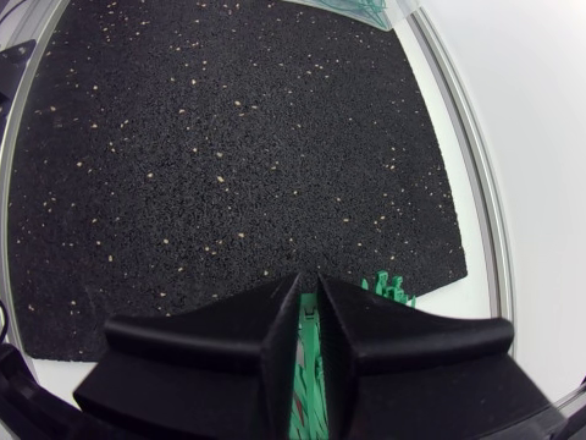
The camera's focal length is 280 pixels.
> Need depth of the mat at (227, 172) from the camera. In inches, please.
10.7 inches.
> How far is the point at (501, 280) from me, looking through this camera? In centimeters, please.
36.6 centimeters.
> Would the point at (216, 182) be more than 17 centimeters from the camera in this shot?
Yep.
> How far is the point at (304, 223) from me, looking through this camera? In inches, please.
11.3 inches.
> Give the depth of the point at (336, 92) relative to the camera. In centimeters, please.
33.3 centimeters.
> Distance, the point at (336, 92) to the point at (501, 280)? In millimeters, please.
404 millimeters.
